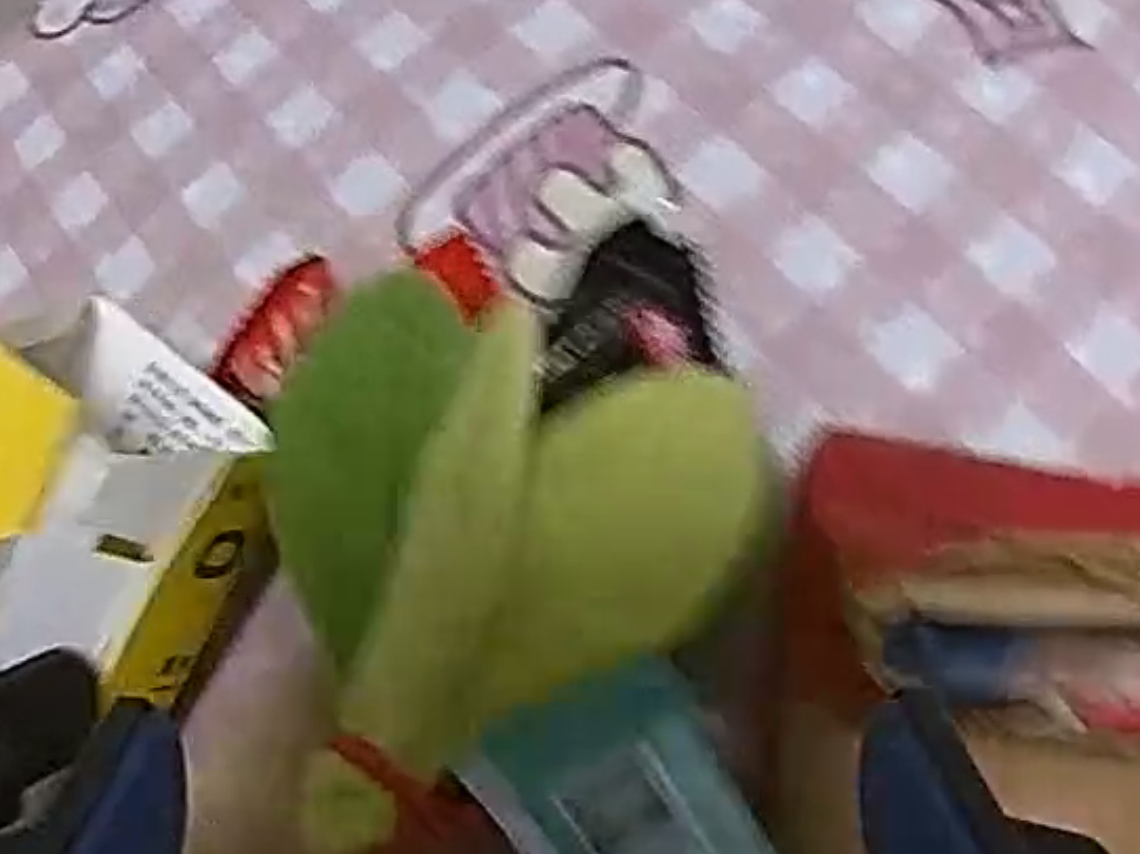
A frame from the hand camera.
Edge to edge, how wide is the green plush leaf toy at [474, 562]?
2.4 inches
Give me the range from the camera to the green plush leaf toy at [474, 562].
6.2 inches
